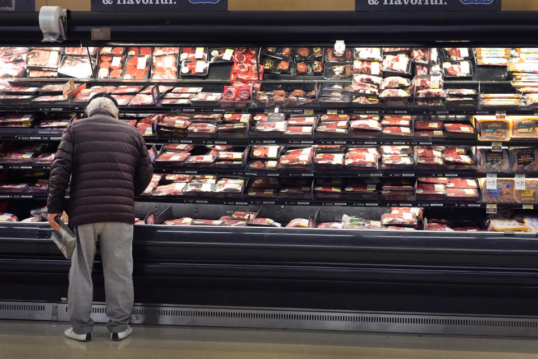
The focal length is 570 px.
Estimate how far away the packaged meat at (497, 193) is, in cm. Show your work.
Edge pixels: (479, 187), (514, 187)
Actual size ≈ 28.2 cm
Size in pixels = 514 − 479 = 35 px
Depth = focal length × actual size / size in pixels = 570 × 28.2 / 35 = 459.3 cm
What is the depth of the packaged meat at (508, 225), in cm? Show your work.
Edge pixels: (487, 227), (528, 227)
Actual size ≈ 33.6 cm
Size in pixels = 528 − 487 = 41 px
Depth = focal length × actual size / size in pixels = 570 × 33.6 / 41 = 467.1 cm
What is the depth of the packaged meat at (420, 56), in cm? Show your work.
Edge pixels: (410, 55), (429, 55)
Actual size ≈ 16.6 cm
Size in pixels = 429 − 410 = 19 px
Depth = focal length × actual size / size in pixels = 570 × 16.6 / 19 = 498.0 cm
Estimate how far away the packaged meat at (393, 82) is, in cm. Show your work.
Edge pixels: (380, 83), (410, 82)
Actual size ≈ 25.7 cm
Size in pixels = √((410 − 380)² + (83 − 82)²) = 30 px
Depth = focal length × actual size / size in pixels = 570 × 25.7 / 30 = 488.3 cm
